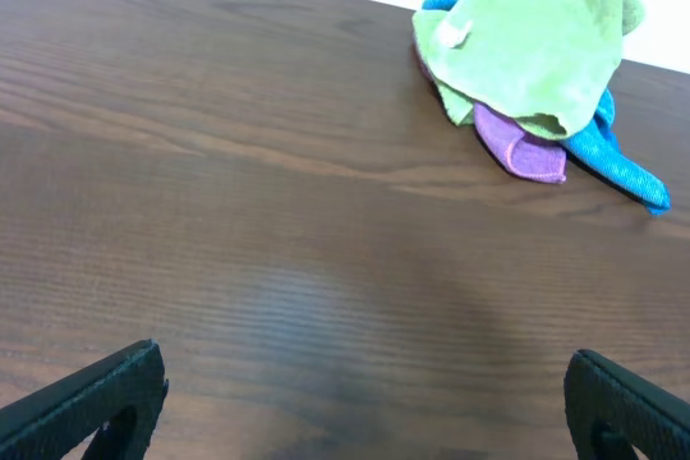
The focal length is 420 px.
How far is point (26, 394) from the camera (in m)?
0.186
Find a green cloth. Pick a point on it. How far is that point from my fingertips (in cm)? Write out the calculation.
Where the fingertips would meet: at (360, 380), depth ≈ 9.5 cm
Green cloth: at (534, 61), depth ≈ 35.7 cm
Ahead = object depth - fingertip depth = 35.7 - 9.5 = 26.2 cm
Right of the fingertips ≈ 15.0 cm
Down from the fingertips ≈ -17.9 cm
Straight-line distance = √(ahead² + right² + down²) = √(26.2² + 15.0² + (-17.9)²) = 35.1 cm
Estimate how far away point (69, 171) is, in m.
0.269
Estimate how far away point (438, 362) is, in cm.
23.5
